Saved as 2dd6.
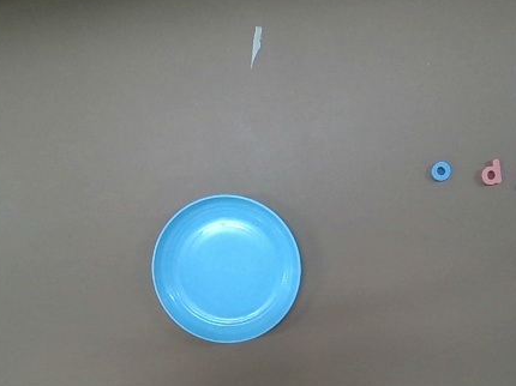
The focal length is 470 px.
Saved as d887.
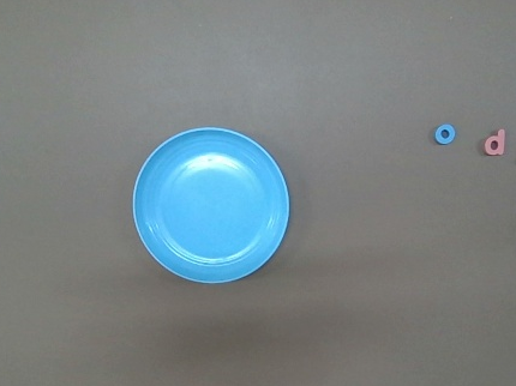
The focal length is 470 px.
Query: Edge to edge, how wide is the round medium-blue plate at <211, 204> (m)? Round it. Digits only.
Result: 0.20
